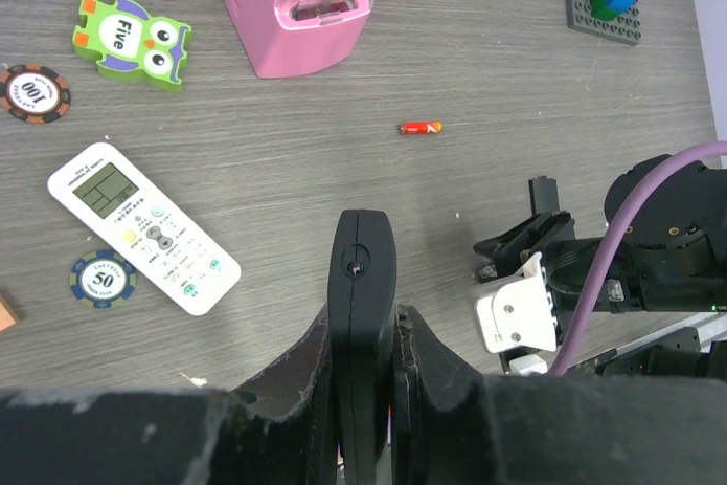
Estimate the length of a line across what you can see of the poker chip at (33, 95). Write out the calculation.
Actual size ≈ 4.0 cm
Edge pixels: (33, 64), (33, 123)
Apparent size = 123 - 64 = 59 px
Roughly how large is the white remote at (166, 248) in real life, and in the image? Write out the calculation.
Actual size ≈ 13.0 cm
Edge pixels: (72, 160), (220, 298)
Apparent size = √((220 - 72)² + (298 - 160)²) = 202 px
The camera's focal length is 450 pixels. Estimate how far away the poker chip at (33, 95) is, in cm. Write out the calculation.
Depth = focal length · actual size / apparent size = 450 · 4.0 / 59 = 30.5 cm
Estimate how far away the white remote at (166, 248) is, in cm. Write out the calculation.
Depth = focal length · actual size / apparent size = 450 · 13.0 / 202 = 29.0 cm
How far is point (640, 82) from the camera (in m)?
0.61
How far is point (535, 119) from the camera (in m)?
0.51
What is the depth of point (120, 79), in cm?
32.2
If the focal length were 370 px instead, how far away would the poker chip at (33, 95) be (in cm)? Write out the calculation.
Depth = focal length · actual size / apparent size = 370 · 4.0 / 59 = 25.1 cm
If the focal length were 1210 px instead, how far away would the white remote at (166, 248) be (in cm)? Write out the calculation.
Depth = focal length · actual size / apparent size = 1210 · 13.0 / 202 = 77.9 cm
